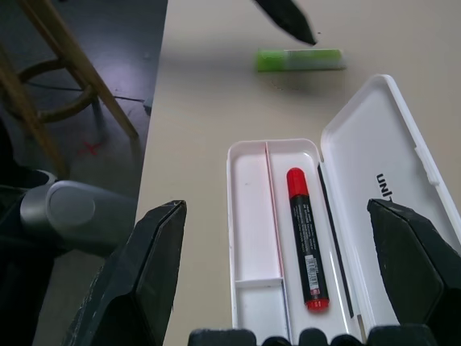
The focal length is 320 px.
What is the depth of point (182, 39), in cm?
40.4
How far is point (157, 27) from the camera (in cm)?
165.3
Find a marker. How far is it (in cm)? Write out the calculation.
Position in the image: (316, 298)
Edges: (295, 241), (316, 238)
Size in pixels = √((316 - 295)² + (241 - 238)²) = 21 px
Real size ≈ 1.6 cm
Distance = focal length × real size / size in pixels = 320 × 1.6 / 21 = 24.4 cm
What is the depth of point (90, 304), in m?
0.073
